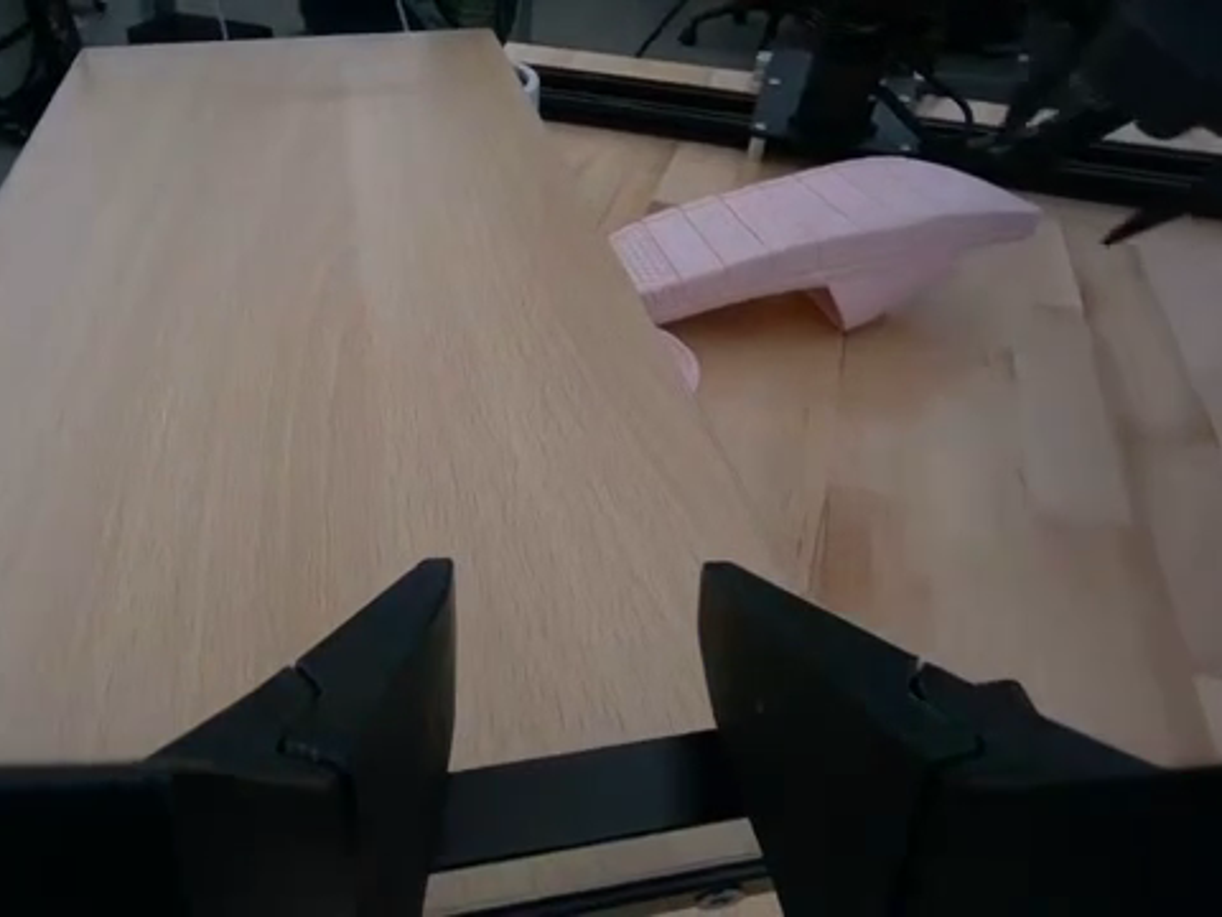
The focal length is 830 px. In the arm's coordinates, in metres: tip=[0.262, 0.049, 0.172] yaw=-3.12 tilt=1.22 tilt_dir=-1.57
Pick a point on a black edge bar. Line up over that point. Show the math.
Black edge bar: at (535, 806)
Spot straight below the gripper: (558, 764)
Error right in the image: about -0.004 m
Error up in the image: about -0.017 m
Image right, in the arm's axes = (cos(yaw), sin(yaw)) = (cos(-3.12), sin(-3.12)) = (-1.000, -0.022)
Image up, in the arm's axes = (-sin(yaw), cos(yaw)) = (0.022, -1.000)
Move = error right * image right + error up * image up = -0.004 * (-1.000, -0.022) + (-0.017) * (0.022, -1.000) = (0.004, 0.017) m
Goal = tip + move = (0.262, 0.049) + (0.004, 0.017) = (0.266, 0.066) m
Length of the move = sqrt(0.004^2 + 0.017^2) = 0.017 m
Already lined up (within 0.02 m)? 0.017 < 0.02, so yes
